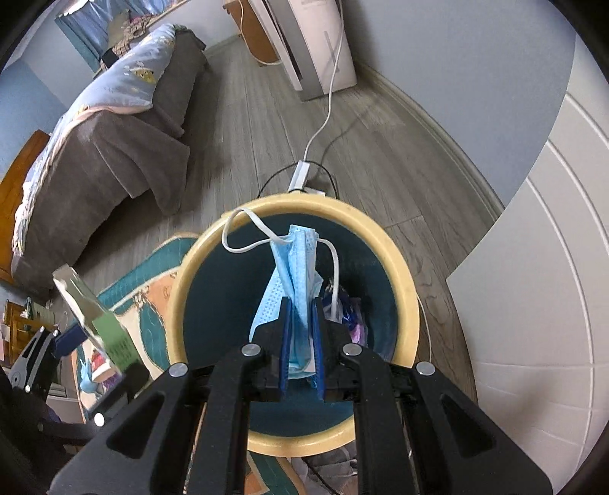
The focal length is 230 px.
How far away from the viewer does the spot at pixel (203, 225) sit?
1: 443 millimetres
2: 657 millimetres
2

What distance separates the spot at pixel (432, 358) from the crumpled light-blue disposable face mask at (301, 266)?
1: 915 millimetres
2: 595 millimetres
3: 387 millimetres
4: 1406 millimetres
3

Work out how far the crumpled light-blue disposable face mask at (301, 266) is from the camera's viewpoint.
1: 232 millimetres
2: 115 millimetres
2

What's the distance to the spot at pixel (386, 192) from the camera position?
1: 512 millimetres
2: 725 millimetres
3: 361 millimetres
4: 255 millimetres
1

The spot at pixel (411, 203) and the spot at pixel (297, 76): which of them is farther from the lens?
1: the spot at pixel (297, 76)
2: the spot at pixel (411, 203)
1

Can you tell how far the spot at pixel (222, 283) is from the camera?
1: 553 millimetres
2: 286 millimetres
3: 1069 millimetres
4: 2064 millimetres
2

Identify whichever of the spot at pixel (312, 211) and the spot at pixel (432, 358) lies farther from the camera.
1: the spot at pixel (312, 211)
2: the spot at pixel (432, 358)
2

